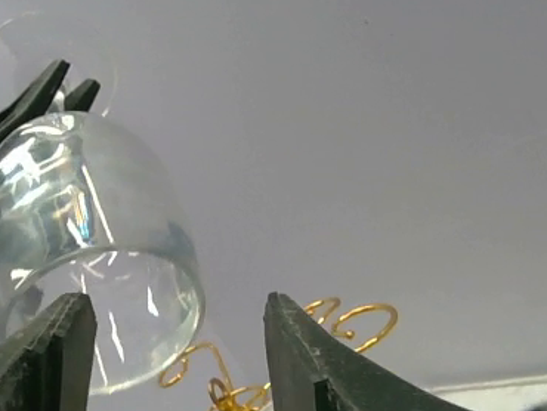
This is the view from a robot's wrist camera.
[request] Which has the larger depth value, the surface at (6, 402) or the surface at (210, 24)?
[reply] The surface at (210, 24) is more distant.
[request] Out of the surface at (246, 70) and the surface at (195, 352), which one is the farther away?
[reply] I think the surface at (195, 352).
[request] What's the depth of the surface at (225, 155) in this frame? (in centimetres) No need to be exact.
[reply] Close to 85 centimeters.
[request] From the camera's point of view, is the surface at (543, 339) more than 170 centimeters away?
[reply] no
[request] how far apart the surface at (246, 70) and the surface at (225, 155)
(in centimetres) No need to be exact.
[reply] About 14 centimeters, straight-line.
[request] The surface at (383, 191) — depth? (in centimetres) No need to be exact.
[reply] It's about 75 centimeters away.
